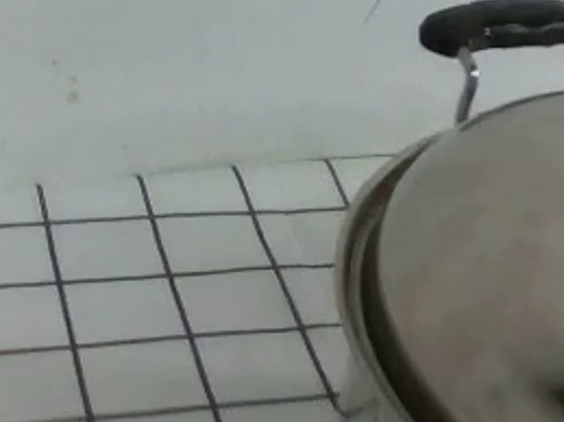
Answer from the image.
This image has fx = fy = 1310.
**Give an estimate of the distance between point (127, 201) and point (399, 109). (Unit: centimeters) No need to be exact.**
15 cm

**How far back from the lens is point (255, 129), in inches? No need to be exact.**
24 in

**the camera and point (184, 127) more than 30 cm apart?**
yes

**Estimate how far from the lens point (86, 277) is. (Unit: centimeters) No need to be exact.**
55 cm

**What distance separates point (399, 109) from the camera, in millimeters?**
649 mm

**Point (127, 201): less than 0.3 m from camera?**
no

